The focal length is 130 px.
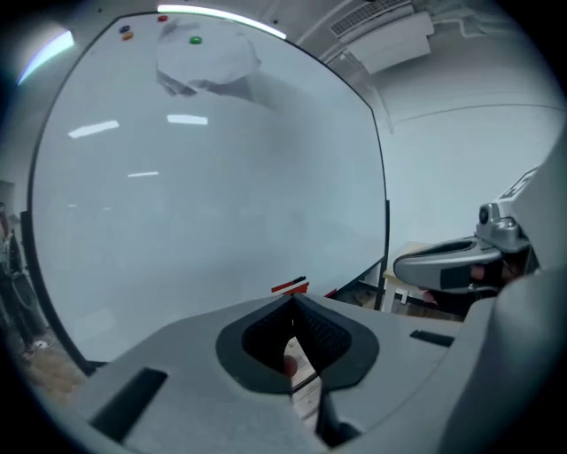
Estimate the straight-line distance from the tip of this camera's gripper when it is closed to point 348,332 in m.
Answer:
0.064

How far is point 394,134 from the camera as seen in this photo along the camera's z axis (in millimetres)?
1115

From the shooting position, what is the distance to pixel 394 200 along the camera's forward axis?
4.092 feet

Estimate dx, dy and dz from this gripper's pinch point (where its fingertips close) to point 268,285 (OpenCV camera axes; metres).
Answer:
(-0.044, 0.067, 0.151)

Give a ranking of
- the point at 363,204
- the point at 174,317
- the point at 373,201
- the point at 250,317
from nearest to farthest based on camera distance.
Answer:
the point at 250,317 → the point at 174,317 → the point at 363,204 → the point at 373,201

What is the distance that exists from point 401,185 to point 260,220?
1667 millimetres

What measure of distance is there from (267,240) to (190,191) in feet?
0.516

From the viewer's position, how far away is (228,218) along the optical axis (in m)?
0.211

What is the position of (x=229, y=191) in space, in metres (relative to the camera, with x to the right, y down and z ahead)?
(-0.095, -0.059, 0.208)

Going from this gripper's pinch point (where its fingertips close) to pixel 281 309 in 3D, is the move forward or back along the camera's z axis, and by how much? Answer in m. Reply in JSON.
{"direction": "back", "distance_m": 0.019}

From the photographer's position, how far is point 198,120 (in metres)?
0.164

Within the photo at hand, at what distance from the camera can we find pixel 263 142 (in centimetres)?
23.4

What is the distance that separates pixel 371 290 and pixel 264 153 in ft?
6.429

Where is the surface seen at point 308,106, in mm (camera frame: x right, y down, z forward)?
(62, -333, 292)

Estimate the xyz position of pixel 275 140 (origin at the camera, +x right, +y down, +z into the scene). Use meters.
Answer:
(-0.023, -0.180, 0.247)

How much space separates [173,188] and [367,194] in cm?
59.1

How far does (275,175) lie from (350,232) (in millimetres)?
307

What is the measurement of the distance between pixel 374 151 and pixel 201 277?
806 mm

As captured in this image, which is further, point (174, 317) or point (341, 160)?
point (341, 160)

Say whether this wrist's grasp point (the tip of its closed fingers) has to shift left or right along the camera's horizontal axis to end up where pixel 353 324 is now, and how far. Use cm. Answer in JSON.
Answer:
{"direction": "right", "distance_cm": 2.6}

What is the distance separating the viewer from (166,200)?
0.157 m

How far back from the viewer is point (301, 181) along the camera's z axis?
29.0 centimetres

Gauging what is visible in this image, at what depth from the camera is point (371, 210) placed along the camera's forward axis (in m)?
0.508

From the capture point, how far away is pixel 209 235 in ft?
0.643

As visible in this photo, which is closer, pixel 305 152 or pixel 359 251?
pixel 305 152

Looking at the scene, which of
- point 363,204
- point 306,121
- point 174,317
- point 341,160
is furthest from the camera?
point 363,204

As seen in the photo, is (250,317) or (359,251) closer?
(250,317)
